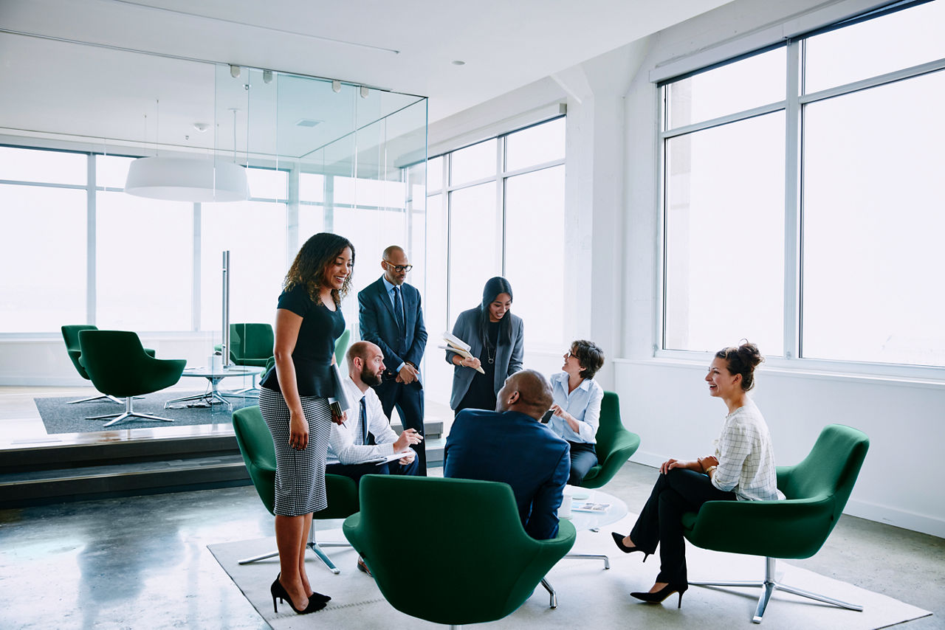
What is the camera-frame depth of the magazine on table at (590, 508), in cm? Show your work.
Opposite edges: (572, 506), (609, 508)
Physical span parallel to the image plane ≈ 16.4 cm
Span in pixels = √((609 - 572)² + (508 - 506)²) = 37 px
Focal length ≈ 740 px
Depth = focal length × physical span / span in pixels = 740 × 16.4 / 37 = 328.0 cm
